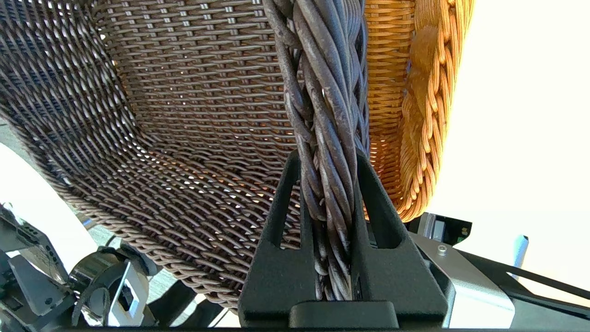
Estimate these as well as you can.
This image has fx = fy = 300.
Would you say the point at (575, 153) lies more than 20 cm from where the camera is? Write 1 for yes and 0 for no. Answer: 1
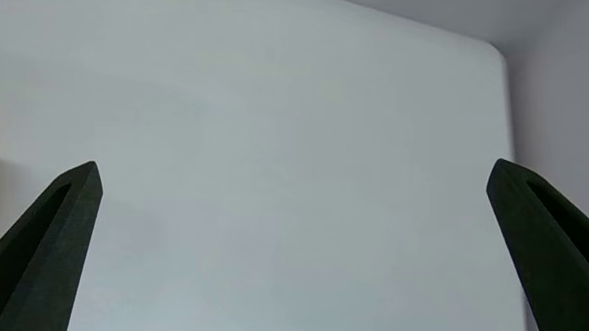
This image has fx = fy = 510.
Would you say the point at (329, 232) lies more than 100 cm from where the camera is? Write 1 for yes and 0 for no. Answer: 0
